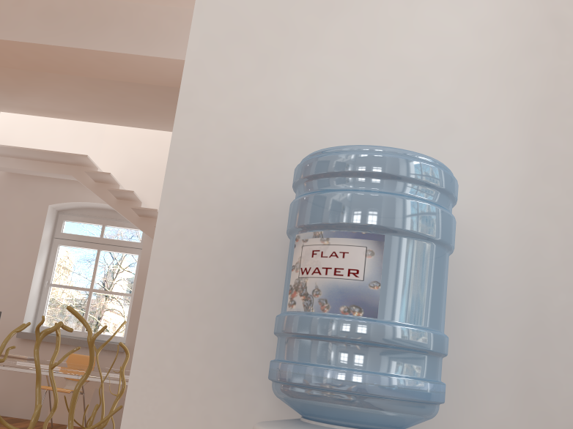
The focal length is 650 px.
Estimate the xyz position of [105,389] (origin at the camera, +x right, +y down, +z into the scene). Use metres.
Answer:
(-2.19, 2.11, 7.82)

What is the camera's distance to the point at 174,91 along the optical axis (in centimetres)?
611

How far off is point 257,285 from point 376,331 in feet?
1.72

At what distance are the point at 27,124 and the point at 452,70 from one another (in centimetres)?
783

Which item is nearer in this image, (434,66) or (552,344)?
(552,344)

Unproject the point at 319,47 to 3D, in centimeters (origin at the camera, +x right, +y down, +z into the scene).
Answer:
(9, -48, 187)

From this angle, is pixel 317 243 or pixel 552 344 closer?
pixel 317 243

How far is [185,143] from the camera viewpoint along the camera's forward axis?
5.90 feet

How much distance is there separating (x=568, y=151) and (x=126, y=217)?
21.0 ft

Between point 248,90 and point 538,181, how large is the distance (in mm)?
839

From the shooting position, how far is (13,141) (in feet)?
27.9

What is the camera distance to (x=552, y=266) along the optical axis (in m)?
1.73

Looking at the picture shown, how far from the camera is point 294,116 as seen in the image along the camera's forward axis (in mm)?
1819

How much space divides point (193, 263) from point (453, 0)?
1069 millimetres

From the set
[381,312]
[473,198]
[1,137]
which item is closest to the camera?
[381,312]

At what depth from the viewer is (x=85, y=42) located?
454 centimetres

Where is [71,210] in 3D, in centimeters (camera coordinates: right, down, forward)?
(-289, -5, 867)

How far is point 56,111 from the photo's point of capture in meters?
7.08

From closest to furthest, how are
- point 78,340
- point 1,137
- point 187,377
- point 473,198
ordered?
1. point 187,377
2. point 473,198
3. point 78,340
4. point 1,137

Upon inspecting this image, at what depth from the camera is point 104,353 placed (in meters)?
7.92

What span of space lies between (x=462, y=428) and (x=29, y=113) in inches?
265

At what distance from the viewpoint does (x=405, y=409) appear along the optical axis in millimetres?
1250

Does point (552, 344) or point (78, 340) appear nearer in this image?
point (552, 344)
